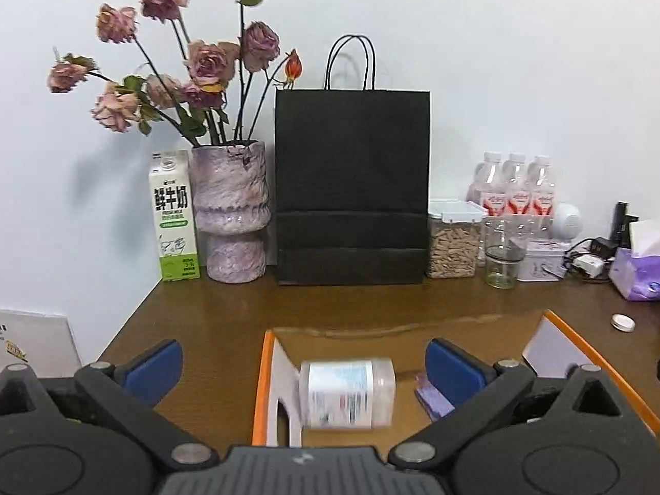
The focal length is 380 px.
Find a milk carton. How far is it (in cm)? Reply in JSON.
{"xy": [173, 217], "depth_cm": 65.4}
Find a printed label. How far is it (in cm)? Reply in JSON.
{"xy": [349, 394], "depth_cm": 32.0}
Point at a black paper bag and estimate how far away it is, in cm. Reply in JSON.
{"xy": [351, 187], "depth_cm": 61.8}
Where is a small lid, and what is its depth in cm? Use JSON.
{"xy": [623, 322], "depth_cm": 44.2}
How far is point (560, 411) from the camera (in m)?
0.065
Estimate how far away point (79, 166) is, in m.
0.726
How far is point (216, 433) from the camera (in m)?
0.338
